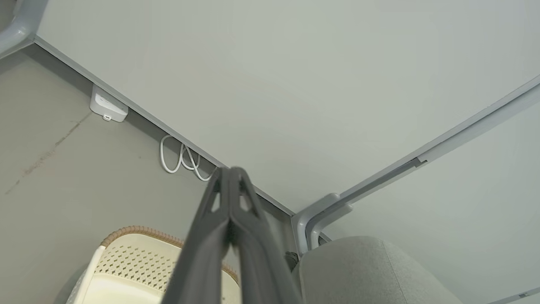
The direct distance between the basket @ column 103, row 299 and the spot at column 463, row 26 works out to 883 mm.
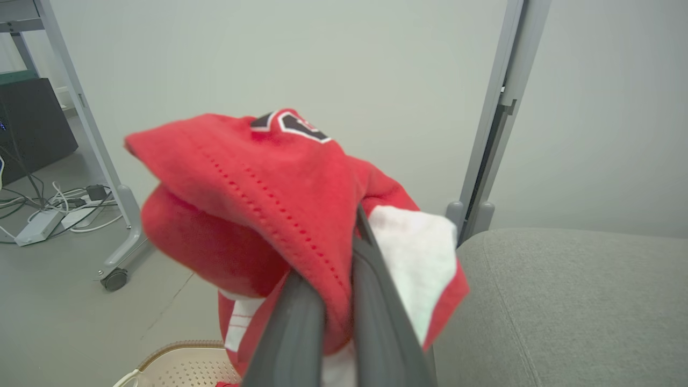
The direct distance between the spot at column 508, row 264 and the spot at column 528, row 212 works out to 412 mm.
